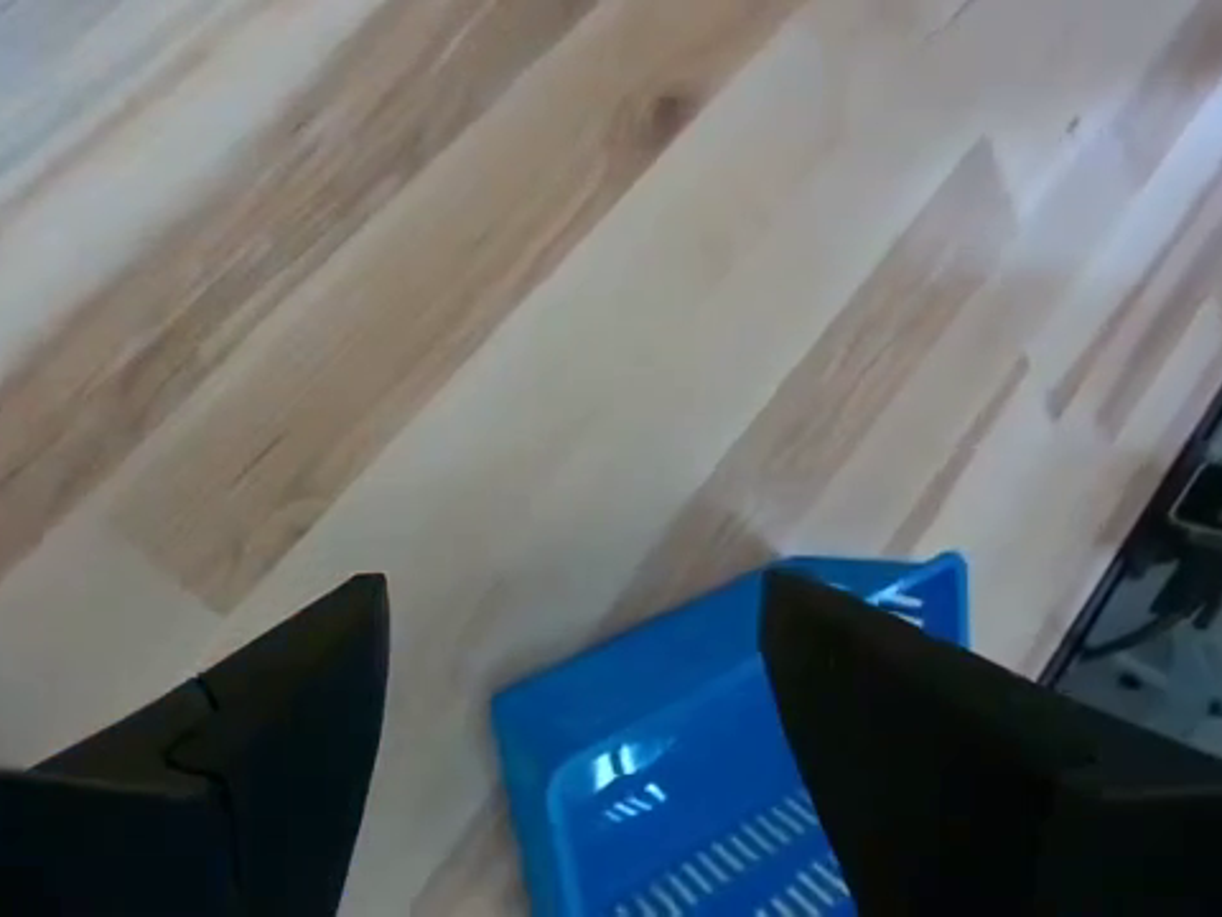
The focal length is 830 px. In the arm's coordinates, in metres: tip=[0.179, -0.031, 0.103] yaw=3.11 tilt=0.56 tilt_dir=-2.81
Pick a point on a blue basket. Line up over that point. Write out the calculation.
Blue basket: pixel (658, 798)
Where the gripper would land: (307, 481)
Gap right in the image ~ 0.118 m
Gap up in the image ~ -0.123 m
Image right, in the arm's axes = (cos(yaw), sin(yaw)) = (cos(3.11), sin(3.11)) = (-1.000, 0.032)
Image up, in the arm's axes = (-sin(yaw), cos(yaw)) = (-0.032, -1.000)
Move = gap right * image right + gap up * image up = 0.118 * (-1.000, 0.032) + (-0.123) * (-0.032, -1.000) = (-0.114, 0.127) m
New position = tip + move = (0.179, -0.031) + (-0.114, 0.127) = (0.065, 0.096) m
Distance to move = sqrt((-0.114)**2 + 0.127**2) = 0.171 m
Lined up already (within 0.02 m)? 0.171 >= 0.02, so no
